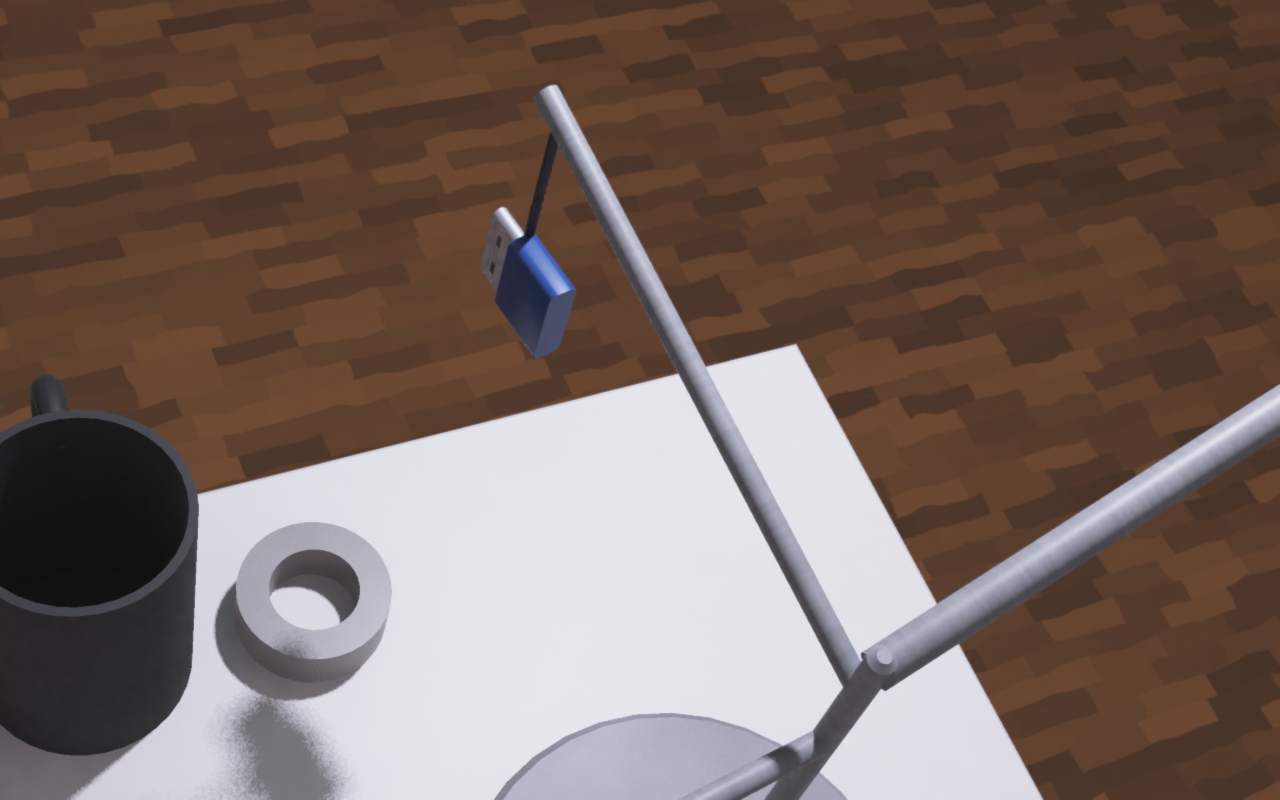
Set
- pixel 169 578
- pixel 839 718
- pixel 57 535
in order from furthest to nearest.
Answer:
pixel 57 535 → pixel 169 578 → pixel 839 718

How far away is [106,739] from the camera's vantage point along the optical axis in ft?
2.082

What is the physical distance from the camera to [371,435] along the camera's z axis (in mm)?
1743

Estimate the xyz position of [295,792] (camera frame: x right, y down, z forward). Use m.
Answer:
(-0.118, 0.134, 0.650)

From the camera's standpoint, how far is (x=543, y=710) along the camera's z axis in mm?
686

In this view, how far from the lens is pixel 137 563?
26.23 inches

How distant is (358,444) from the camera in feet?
5.691

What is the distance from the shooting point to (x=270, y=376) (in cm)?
175.5

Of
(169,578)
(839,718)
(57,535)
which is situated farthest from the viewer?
(57,535)

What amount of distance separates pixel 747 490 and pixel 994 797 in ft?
0.884

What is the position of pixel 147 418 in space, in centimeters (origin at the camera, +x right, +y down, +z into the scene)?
(-44.2, 1.7, 170.3)

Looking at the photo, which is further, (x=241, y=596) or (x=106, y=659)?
(x=241, y=596)

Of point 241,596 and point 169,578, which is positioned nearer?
point 169,578

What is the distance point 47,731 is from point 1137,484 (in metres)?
0.362

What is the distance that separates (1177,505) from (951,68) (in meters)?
0.588

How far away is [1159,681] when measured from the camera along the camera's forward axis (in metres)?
1.777

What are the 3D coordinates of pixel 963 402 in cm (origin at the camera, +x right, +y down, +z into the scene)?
(32.6, 0.3, 191.1)

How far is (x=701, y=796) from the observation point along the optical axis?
48.4 cm

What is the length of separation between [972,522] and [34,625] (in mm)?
1366

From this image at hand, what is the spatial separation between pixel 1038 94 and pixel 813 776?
177.0 cm

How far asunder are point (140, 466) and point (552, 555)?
0.567 feet

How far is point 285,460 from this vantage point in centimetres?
170.9
